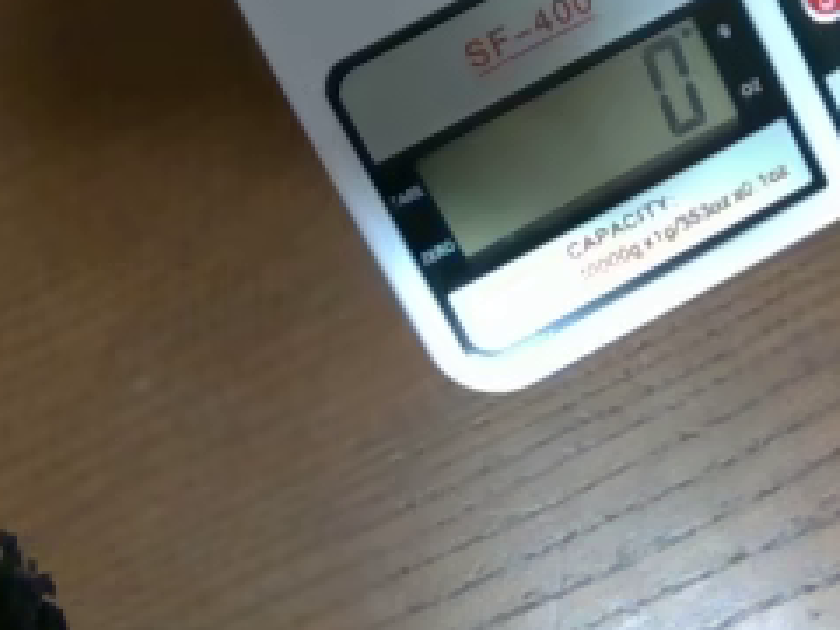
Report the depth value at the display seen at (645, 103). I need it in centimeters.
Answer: The display seen at (645, 103) is at a depth of 19.1 centimeters.
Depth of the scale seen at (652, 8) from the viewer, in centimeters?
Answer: From the lens, the scale seen at (652, 8) is about 18.9 centimeters away.
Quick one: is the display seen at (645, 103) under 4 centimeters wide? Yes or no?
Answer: Yes.
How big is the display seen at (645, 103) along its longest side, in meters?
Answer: The span of the display seen at (645, 103) along its longest direction is 0.052 meters.
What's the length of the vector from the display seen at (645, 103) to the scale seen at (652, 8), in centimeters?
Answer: The distance separating the display seen at (645, 103) and the scale seen at (652, 8) is roughly 1.6 centimeters.
